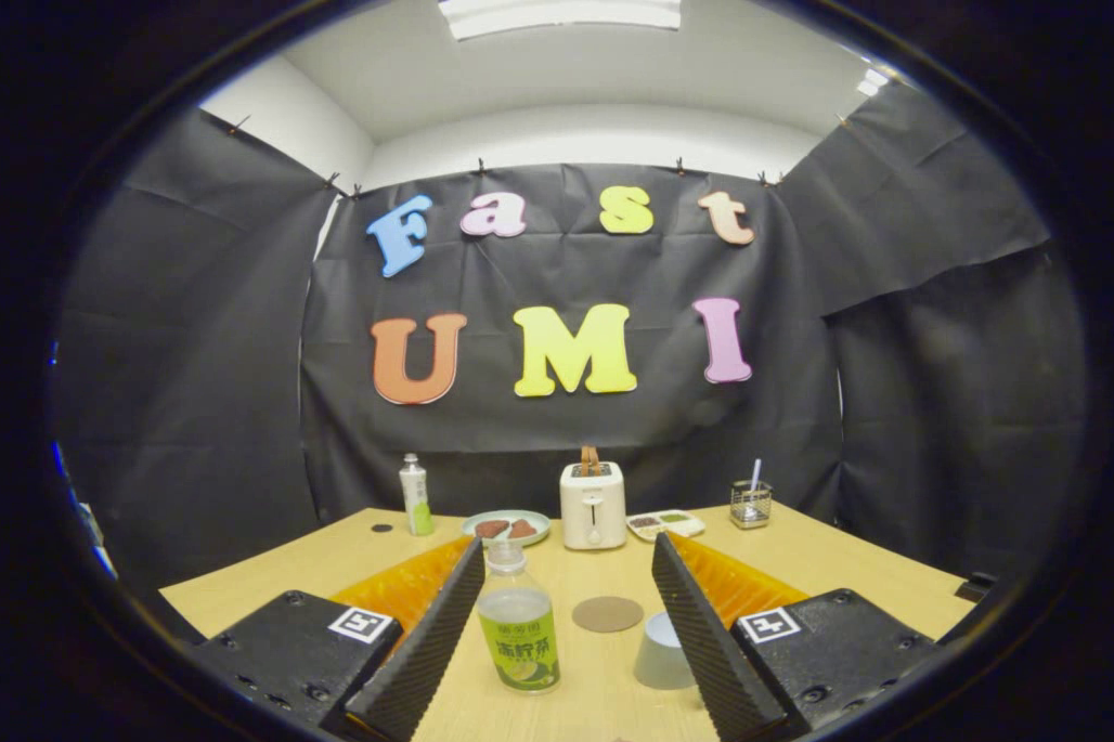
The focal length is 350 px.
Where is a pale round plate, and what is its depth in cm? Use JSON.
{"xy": [508, 516], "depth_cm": 77.8}
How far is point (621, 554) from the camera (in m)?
0.563
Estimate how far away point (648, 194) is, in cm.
102.6
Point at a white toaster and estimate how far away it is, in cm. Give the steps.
Pixel: (591, 491)
Endpoints: (560, 505), (624, 505)
Apparent size = 624 - 560 = 64 px
Real size ≈ 11.3 cm
Depth = focal length · real size / apparent size = 350 · 11.3 / 64 = 61.8 cm
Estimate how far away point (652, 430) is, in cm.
90.4
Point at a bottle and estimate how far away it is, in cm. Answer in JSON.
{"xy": [514, 613], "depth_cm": 19.5}
